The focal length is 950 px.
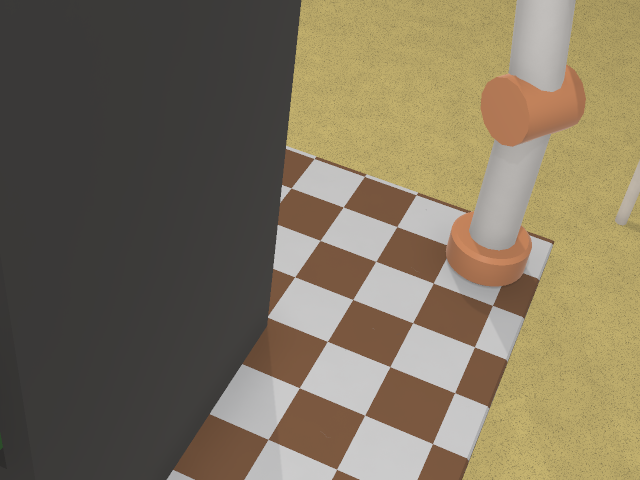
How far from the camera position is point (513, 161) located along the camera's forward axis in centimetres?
80.8

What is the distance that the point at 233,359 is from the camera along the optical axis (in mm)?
755

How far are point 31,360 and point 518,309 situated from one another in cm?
53.5

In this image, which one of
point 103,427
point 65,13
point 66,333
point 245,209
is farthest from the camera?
point 245,209

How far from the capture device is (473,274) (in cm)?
87.8

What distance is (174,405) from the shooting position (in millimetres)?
654

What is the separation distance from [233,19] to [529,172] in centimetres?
37.8

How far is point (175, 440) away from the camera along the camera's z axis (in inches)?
26.91

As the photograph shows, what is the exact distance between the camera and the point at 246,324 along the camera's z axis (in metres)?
0.756

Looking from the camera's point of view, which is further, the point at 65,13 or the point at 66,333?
the point at 66,333

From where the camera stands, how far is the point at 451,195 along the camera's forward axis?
2291mm

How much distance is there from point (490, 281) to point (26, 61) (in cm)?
59.9

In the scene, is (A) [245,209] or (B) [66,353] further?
(A) [245,209]

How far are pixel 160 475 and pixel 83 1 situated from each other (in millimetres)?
402

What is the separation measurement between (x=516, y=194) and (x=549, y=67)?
0.405 feet

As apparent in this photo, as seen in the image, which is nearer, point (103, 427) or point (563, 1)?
point (103, 427)

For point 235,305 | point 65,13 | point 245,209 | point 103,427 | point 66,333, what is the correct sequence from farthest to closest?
point 235,305 → point 245,209 → point 103,427 → point 66,333 → point 65,13

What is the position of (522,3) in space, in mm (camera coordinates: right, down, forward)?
(157, -183, 739)

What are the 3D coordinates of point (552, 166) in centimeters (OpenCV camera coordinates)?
(59.2, -18.7, 242.6)

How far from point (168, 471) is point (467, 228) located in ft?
1.198

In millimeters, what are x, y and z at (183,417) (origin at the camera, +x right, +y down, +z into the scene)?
(-98, 127, 683)

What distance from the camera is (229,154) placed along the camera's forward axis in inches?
23.13

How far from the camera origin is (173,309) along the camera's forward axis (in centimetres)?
58.7
